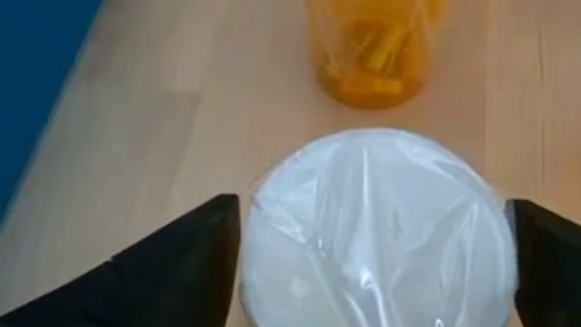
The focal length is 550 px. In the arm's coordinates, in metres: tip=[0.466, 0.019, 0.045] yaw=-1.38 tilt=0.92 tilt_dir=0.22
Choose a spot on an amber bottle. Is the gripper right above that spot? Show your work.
Amber bottle: at (380, 265)
Where the gripper would land: (373, 227)
Gap right in the picture ≈ 0.001 m
Gap up in the picture ≈ -0.012 m
Picture right, in the arm's axes = (cos(yaw), sin(yaw)) = (cos(-1.38), sin(-1.38)) = (0.190, -0.982)
Picture up, in the arm's axes = (-sin(yaw), cos(yaw)) = (0.982, 0.190)
Move = gap right · picture right + gap up · picture up = 0.001 · (0.190, -0.982) + (-0.012) · (0.982, 0.190) = (-0.012, -0.003) m
Goal = tip + move = (0.466, 0.019) + (-0.012, -0.003) = (0.454, 0.016) m
Length of the move = √((-0.012)² + (-0.003)²) = 0.012 m
Lined up (within 0.02 m)? 0.012 < 0.02, so yes
